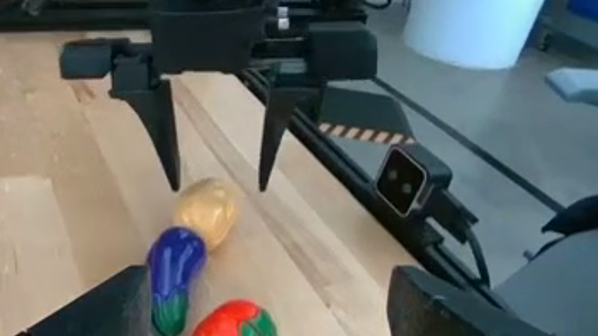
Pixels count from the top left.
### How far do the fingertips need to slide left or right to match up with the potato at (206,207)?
left by 20 millimetres

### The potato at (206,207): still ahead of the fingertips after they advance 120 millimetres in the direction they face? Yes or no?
yes

